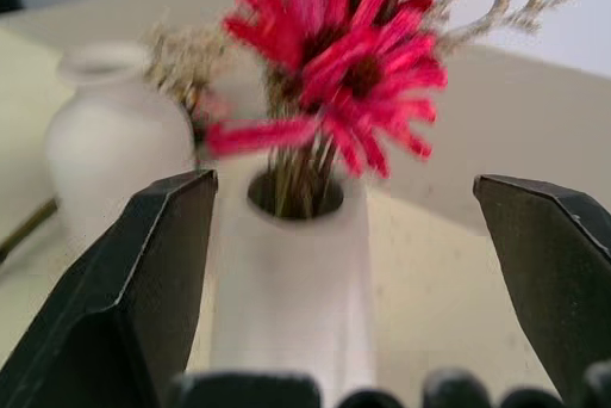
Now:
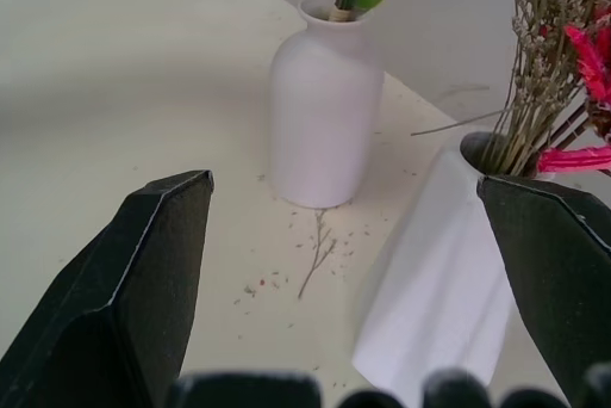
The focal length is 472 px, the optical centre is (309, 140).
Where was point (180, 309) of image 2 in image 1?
on the gripper
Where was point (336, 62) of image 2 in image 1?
[118, 122]
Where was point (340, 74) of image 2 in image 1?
[126, 134]
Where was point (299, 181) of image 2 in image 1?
hidden
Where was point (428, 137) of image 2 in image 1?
hidden
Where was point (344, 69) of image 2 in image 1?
[130, 128]
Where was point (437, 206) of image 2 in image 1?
[239, 268]
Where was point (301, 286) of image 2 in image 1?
hidden
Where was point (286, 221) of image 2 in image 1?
hidden
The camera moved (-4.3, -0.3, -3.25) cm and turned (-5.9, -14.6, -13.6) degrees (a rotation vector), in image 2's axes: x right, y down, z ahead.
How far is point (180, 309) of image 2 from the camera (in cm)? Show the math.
In image 1: it moves with the camera, so can't triangulate
Depth ≈ 8.1 cm
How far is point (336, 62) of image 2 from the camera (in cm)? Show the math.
In image 1: (118, 122)
Lens distortion: small
Corrected for the turn = (118, 122) rotated by (5.9, 14.6, 13.6) degrees = (259, 47)
Shift in x = 259 - 336 = -77 px
Pixels from centre = 259 - 309 = -50 px
Depth = (focal length * move right - pixels from centre * move ahead) / shift = (472 * (-4.3) - (-50) * (-3.25)) / (-77) = (-2029.6 - 162.5) / (-77) = -2192.1 / (-77) = 28.5 cm
